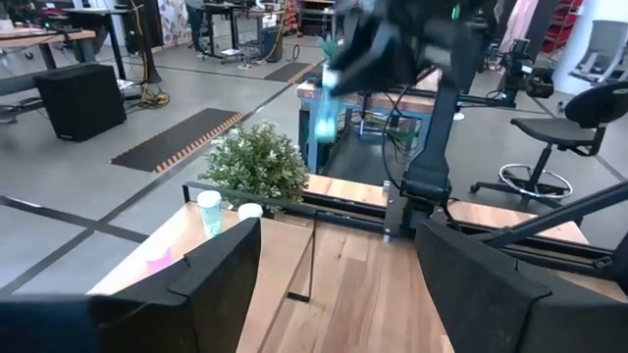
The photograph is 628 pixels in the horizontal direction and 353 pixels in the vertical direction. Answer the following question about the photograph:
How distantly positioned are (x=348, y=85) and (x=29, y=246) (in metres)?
2.259

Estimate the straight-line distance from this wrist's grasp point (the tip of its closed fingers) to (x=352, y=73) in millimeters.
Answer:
220

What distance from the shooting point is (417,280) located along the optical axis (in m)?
0.554

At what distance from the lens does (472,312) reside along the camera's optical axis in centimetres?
7.6

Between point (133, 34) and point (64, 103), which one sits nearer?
point (64, 103)

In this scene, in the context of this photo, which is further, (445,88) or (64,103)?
(64,103)

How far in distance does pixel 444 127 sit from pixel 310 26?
592.5 cm

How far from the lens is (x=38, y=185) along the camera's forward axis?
2.293 meters

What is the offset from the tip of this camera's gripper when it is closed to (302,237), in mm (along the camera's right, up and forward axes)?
(-28, -58, 309)

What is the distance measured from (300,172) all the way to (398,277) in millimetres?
255

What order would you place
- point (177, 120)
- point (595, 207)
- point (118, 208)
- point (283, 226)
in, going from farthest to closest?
1. point (177, 120)
2. point (118, 208)
3. point (595, 207)
4. point (283, 226)

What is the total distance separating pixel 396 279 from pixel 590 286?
1.119ft

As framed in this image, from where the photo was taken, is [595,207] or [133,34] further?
[133,34]

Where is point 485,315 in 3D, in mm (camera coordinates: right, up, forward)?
(38, -31, 72)

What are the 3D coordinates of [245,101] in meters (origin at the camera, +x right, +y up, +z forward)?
(-0.901, 0.999, 4.076)

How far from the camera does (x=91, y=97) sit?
2.926m

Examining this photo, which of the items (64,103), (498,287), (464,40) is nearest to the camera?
(498,287)

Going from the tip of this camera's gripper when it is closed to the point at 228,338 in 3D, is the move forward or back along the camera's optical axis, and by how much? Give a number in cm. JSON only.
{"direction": "back", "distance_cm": 3.3}

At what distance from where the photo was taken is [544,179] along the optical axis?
2.404m

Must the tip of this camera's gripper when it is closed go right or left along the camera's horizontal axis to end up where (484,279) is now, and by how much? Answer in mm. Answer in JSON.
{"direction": "right", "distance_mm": 28}

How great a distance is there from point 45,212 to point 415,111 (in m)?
2.349

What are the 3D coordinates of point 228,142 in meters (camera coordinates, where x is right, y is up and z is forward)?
(-0.151, 0.063, 0.544)

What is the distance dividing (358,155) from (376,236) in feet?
6.239

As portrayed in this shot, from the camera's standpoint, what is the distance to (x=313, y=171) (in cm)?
184.7

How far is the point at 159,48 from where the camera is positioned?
5.920 meters

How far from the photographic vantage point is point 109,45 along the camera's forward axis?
4.127 metres

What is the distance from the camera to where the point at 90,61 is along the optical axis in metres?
3.435
